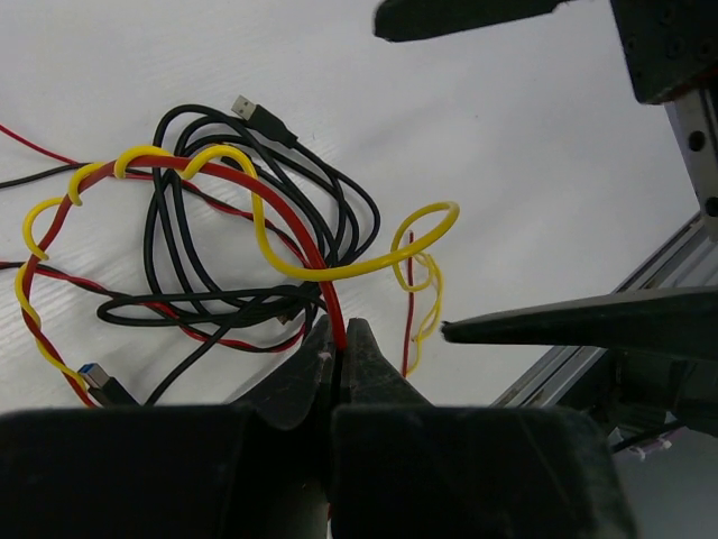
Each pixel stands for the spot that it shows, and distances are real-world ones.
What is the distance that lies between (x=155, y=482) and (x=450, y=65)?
1.417 ft

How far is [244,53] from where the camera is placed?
319 mm

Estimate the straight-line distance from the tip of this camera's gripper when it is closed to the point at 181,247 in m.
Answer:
0.191

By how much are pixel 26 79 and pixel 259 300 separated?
0.633 ft

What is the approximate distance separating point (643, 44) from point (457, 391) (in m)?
0.316

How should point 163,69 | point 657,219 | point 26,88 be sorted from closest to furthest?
point 26,88
point 163,69
point 657,219

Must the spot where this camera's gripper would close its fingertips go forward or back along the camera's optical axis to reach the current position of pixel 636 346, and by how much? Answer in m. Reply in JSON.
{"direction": "back", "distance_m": 0.054}

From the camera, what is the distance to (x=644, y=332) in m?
0.093

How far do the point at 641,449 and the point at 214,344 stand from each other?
48.9 cm

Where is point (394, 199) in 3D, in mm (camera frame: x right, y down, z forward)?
(27, -64, 370)

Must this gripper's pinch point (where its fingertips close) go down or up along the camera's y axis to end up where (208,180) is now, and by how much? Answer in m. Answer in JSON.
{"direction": "up", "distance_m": 0.083}

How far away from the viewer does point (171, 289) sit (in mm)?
294

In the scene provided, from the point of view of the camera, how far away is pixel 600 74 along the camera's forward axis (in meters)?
0.489

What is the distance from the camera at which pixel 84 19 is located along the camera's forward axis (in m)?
0.276

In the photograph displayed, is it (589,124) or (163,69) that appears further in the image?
(589,124)

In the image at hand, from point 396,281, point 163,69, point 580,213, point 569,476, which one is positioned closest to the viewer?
point 569,476

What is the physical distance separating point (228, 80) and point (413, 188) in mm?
168

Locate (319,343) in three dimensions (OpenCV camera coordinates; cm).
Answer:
(-1.1, 1.7, 11.4)

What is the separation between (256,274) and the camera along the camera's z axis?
319 millimetres

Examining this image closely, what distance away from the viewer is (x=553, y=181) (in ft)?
1.483

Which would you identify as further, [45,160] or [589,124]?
[589,124]

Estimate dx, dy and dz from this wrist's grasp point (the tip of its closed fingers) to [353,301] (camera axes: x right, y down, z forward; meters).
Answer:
(-0.001, 0.004, 0.203)

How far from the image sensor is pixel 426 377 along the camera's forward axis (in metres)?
0.380

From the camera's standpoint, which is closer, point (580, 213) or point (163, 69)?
point (163, 69)

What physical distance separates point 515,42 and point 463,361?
0.318 metres

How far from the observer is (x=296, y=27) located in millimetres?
336

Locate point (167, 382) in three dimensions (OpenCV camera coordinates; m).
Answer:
(-0.122, 0.067, 0.275)
